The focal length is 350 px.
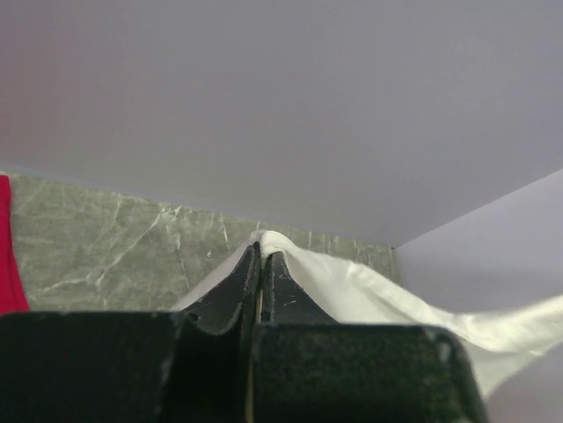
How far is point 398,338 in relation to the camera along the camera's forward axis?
0.032 metres

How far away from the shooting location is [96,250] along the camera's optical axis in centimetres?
51.4

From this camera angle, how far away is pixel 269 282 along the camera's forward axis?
4.05 inches

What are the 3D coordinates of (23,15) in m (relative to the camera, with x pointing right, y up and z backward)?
(-0.246, 0.189, -0.326)

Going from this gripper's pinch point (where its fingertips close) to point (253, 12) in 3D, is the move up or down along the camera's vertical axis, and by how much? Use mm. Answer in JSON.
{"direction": "up", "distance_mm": 227}

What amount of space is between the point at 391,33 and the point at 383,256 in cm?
69.0

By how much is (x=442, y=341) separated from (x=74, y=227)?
576 millimetres

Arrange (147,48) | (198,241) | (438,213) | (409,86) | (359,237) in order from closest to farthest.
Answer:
1. (147,48)
2. (409,86)
3. (198,241)
4. (438,213)
5. (359,237)

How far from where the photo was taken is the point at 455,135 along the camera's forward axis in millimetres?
591

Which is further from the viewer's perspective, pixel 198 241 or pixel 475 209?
pixel 475 209

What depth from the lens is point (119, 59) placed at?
379mm

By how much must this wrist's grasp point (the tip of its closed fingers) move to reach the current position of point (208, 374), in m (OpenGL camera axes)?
(-0.005, -0.006, 0.099)

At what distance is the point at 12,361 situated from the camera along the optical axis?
0.031 meters

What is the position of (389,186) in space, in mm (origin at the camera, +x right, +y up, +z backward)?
(226, 57, -714)

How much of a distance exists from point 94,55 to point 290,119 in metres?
0.255

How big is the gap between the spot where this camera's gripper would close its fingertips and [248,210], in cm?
56.2

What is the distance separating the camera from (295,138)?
21.19 inches

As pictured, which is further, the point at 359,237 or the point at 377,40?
the point at 359,237

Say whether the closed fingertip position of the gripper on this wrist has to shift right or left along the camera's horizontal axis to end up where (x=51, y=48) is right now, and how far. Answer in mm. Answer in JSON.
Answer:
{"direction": "left", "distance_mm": 234}

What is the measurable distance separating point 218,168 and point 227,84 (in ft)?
0.570

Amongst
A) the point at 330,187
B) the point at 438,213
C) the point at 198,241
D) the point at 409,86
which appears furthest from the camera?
the point at 438,213

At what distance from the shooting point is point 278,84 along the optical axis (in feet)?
1.447

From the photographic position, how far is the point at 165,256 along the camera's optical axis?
0.577 m

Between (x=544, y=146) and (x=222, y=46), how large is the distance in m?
0.650

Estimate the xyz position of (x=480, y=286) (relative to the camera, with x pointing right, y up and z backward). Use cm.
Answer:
(49.5, -18.0, -84.2)

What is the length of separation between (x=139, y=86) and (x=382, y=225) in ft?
2.182

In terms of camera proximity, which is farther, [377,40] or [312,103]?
[312,103]
